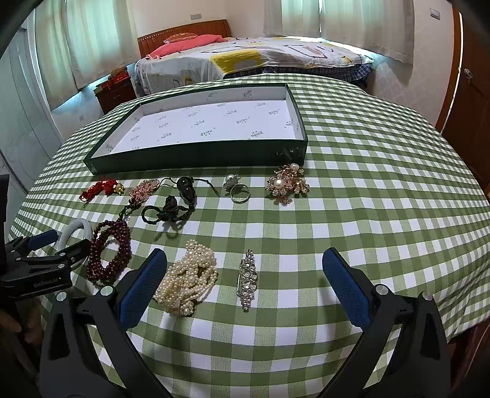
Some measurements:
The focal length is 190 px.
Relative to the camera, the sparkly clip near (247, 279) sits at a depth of 0.129m.
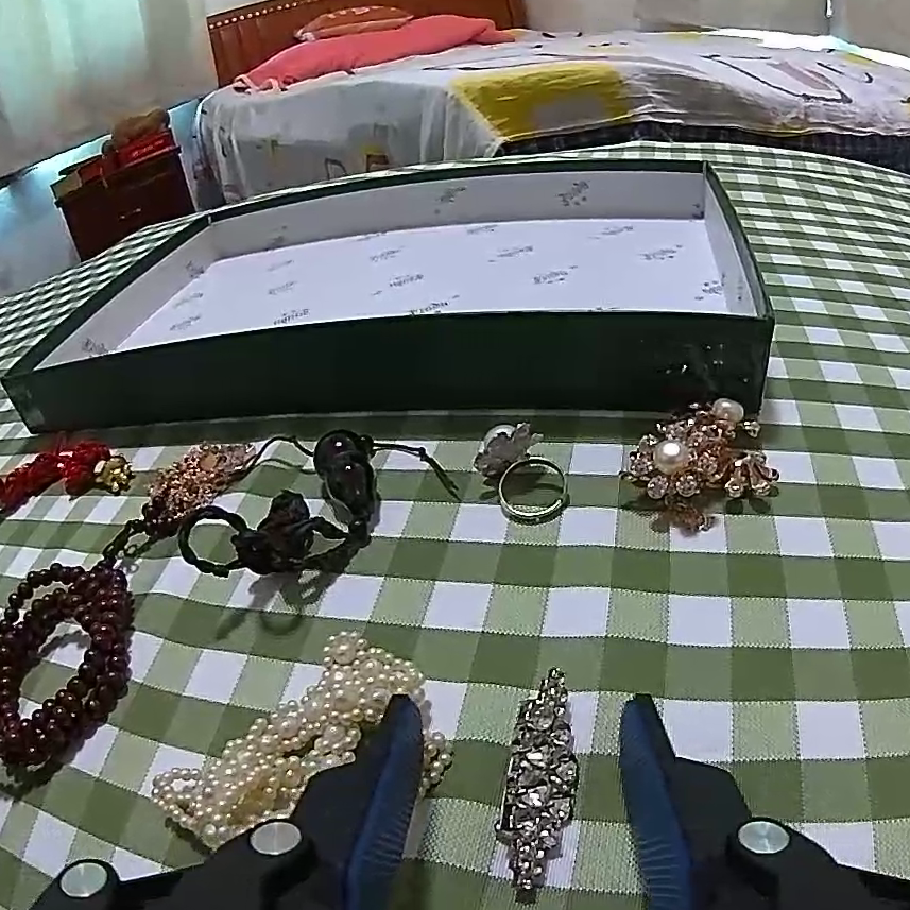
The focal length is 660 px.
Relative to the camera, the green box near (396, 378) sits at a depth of 0.208m.
